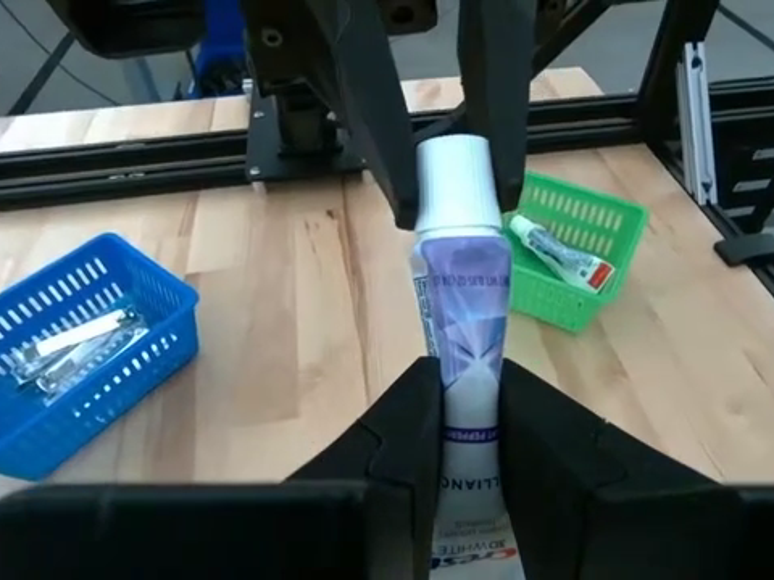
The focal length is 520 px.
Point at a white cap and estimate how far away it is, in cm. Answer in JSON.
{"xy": [455, 168], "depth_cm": 9.6}
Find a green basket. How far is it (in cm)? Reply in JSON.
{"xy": [592, 219], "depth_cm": 42.9}
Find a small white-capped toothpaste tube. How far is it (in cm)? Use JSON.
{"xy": [578, 266], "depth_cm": 40.9}
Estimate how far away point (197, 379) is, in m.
0.367
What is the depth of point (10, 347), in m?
0.358
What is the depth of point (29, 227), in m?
0.477
